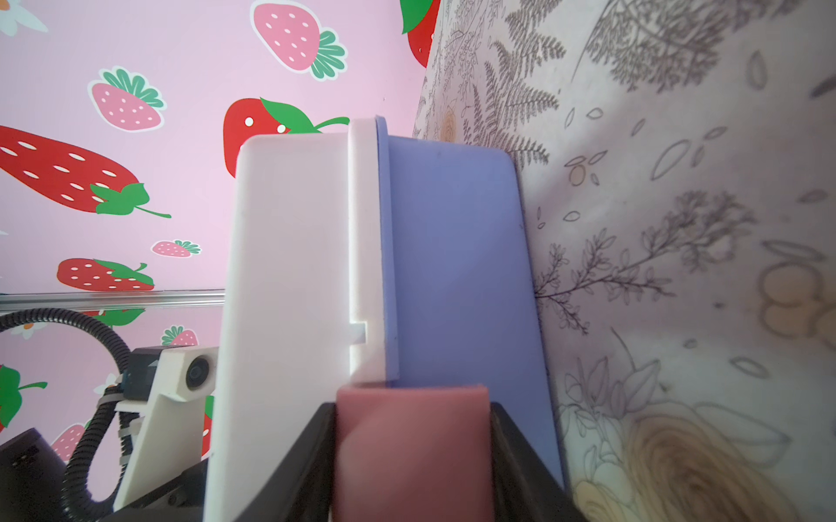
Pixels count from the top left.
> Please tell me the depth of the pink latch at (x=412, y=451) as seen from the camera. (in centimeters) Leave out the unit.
8.5
